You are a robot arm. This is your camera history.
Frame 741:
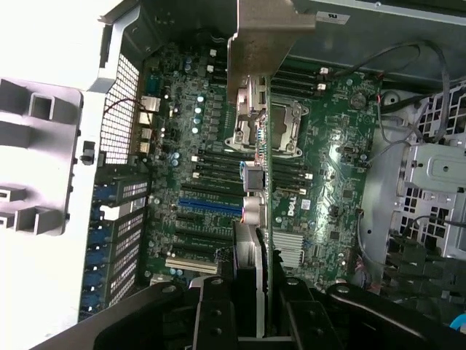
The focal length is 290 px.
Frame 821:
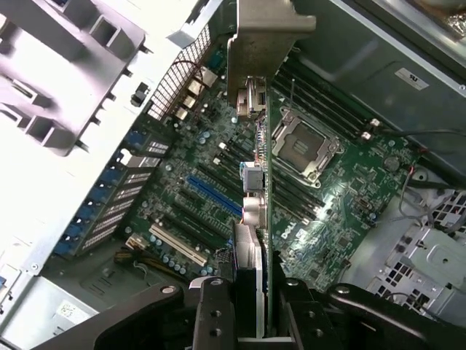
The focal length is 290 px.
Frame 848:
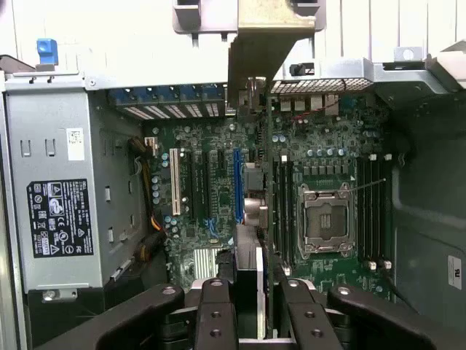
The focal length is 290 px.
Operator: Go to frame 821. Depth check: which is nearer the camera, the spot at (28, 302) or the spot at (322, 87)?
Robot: The closer one is the spot at (28, 302).
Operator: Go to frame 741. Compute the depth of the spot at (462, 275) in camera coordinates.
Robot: I'd estimate 31.0 cm.
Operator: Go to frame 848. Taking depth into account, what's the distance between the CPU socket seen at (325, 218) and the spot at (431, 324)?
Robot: That's roughly 30.9 cm.
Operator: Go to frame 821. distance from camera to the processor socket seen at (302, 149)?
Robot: The camera is 37.9 cm from the processor socket seen at (302, 149).
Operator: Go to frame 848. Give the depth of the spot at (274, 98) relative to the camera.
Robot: 34.9 cm.
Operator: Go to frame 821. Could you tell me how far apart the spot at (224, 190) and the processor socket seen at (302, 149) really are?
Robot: About 11.6 cm.
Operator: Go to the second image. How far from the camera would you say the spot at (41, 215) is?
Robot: Around 40.1 cm.
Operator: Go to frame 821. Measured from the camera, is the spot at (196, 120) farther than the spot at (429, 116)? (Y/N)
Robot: Y
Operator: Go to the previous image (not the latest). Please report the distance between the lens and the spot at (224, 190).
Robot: That's 38.2 cm.
